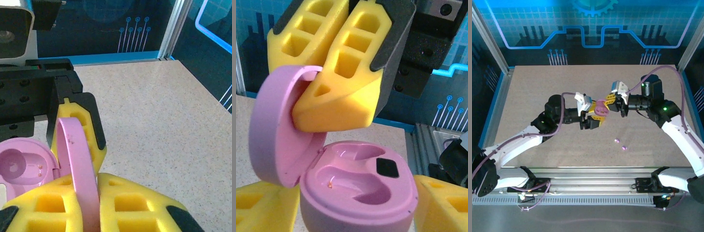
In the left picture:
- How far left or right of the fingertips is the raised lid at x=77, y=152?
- left by 0.5 centimeters
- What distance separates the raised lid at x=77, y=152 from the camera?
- approximately 7.8 centimeters
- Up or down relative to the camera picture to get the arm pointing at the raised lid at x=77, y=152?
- up
